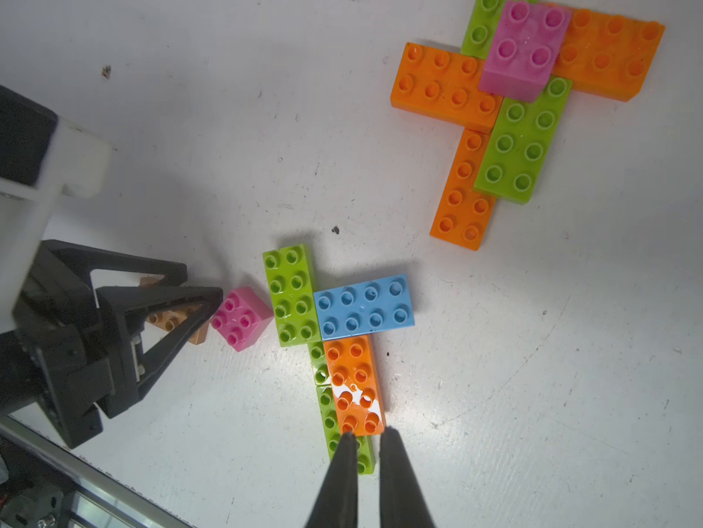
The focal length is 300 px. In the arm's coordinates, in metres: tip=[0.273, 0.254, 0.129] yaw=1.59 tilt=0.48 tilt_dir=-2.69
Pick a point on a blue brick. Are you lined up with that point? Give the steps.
Blue brick: pixel (363, 306)
Where the gripper would land: (379, 342)
Gap right in the picture ≈ -0.009 m
Gap up in the picture ≈ 0.025 m
Picture right, in the arm's axes = (cos(yaw), sin(yaw)) = (cos(1.59), sin(1.59)) = (-0.019, 1.000)
Picture up, in the arm's axes = (-sin(yaw), cos(yaw)) = (-1.000, -0.019)
Move = gap right · picture right + gap up · picture up = -0.009 · (-0.019, 1.000) + 0.025 · (-1.000, -0.019) = (-0.025, -0.009) m
New position = tip + move = (0.273, 0.254) + (-0.025, -0.009) = (0.248, 0.245) m
Distance to move = √((-0.025)² + (-0.009)²) = 0.027 m
Lined up (within 0.02 m)? 0.027 ≥ 0.02, so no
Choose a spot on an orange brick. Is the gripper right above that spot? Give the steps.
Orange brick: pixel (355, 383)
Where the gripper would land: (379, 342)
Gap right in the picture ≈ -0.014 m
Gap up in the picture ≈ -0.023 m
Picture right, in the arm's axes = (cos(yaw), sin(yaw)) = (cos(1.59), sin(1.59)) = (-0.019, 1.000)
Picture up, in the arm's axes = (-sin(yaw), cos(yaw)) = (-1.000, -0.019)
Move = gap right · picture right + gap up · picture up = -0.014 · (-0.019, 1.000) + (-0.023) · (-1.000, -0.019) = (0.023, -0.014) m
New position = tip + move = (0.273, 0.254) + (0.023, -0.014) = (0.296, 0.240) m
Distance to move = √(0.023² + (-0.014)²) = 0.027 m
Lined up (within 0.02 m)? 0.027 ≥ 0.02, so no
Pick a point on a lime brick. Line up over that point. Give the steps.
Lime brick: pixel (290, 298)
Where the gripper would land: (379, 342)
Gap right in the picture ≈ -0.059 m
Gap up in the picture ≈ 0.028 m
Picture right, in the arm's axes = (cos(yaw), sin(yaw)) = (cos(1.59), sin(1.59)) = (-0.019, 1.000)
Picture up, in the arm's axes = (-sin(yaw), cos(yaw)) = (-1.000, -0.019)
Move = gap right · picture right + gap up · picture up = -0.059 · (-0.019, 1.000) + 0.028 · (-1.000, -0.019) = (-0.027, -0.060) m
New position = tip + move = (0.273, 0.254) + (-0.027, -0.060) = (0.246, 0.194) m
Distance to move = √((-0.027)² + (-0.060)²) = 0.066 m
Lined up already (within 0.02 m)? 0.066 ≥ 0.02, so no
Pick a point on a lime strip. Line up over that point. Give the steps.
Lime strip: pixel (326, 409)
Where the gripper would land: (379, 342)
Gap right in the picture ≈ -0.036 m
Gap up in the picture ≈ -0.045 m
Picture right, in the arm's axes = (cos(yaw), sin(yaw)) = (cos(1.59), sin(1.59)) = (-0.019, 1.000)
Picture up, in the arm's axes = (-sin(yaw), cos(yaw)) = (-1.000, -0.019)
Move = gap right · picture right + gap up · picture up = -0.036 · (-0.019, 1.000) + (-0.045) · (-1.000, -0.019) = (0.046, -0.035) m
New position = tip + move = (0.273, 0.254) + (0.046, -0.035) = (0.319, 0.219) m
Distance to move = √(0.046² + (-0.035)²) = 0.058 m
Lined up already (within 0.02 m)? 0.058 ≥ 0.02, so no
